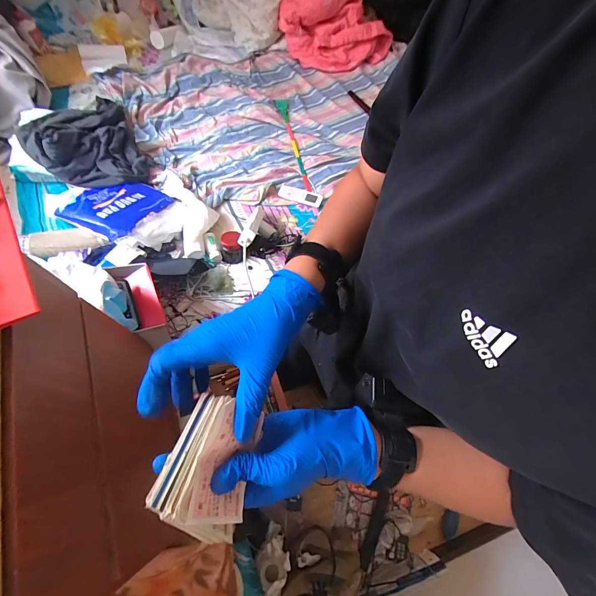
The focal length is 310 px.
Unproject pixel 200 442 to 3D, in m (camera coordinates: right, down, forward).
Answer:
(-0.074, 0.110, 0.235)

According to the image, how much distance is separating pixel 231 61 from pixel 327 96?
1.808 ft

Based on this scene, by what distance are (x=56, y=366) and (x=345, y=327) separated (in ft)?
1.157

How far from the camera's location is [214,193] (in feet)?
3.784

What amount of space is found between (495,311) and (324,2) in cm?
180.6

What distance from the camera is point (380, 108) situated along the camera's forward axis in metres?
0.242

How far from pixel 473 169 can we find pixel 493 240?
0.046m

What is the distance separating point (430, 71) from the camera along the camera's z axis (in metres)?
0.202

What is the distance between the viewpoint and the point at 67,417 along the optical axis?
366 mm

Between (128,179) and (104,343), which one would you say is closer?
(104,343)

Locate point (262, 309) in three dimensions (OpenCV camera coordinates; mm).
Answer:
(-32, 11, 280)

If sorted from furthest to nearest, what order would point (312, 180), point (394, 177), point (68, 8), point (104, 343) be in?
point (68, 8), point (312, 180), point (104, 343), point (394, 177)

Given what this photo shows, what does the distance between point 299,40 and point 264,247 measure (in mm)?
1111

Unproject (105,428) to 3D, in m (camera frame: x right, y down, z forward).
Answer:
(-0.269, 0.182, 0.433)

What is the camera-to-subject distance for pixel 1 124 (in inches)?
47.40

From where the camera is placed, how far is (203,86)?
1507 mm

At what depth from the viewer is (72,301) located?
47.2 centimetres

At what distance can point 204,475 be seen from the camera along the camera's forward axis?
22.8 cm

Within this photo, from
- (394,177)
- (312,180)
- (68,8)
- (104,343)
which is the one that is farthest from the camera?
(68,8)

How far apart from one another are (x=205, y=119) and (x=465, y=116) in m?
1.459

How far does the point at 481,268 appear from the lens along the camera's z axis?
194 millimetres

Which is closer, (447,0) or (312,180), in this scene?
(447,0)

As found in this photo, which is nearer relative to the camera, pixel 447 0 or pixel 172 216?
pixel 447 0
